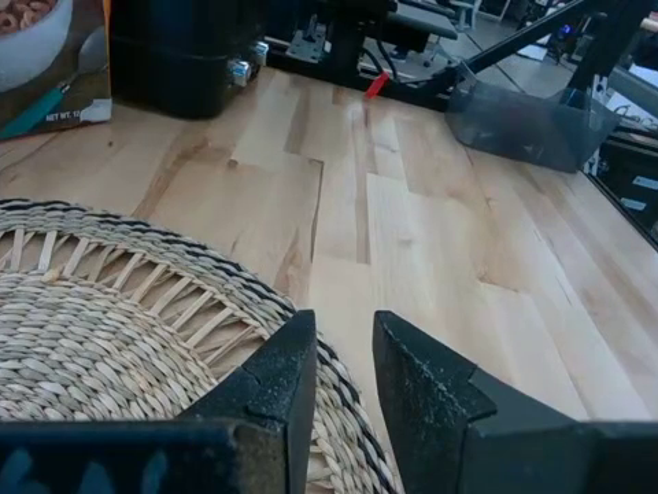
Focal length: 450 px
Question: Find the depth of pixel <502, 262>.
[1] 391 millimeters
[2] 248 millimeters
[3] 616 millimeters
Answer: 1

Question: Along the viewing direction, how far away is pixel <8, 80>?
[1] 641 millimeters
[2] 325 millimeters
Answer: 2

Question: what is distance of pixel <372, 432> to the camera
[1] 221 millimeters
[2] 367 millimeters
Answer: 1

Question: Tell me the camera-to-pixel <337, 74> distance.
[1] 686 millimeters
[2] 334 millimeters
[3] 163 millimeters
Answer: 1

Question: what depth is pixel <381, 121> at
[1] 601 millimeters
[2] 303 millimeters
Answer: 1

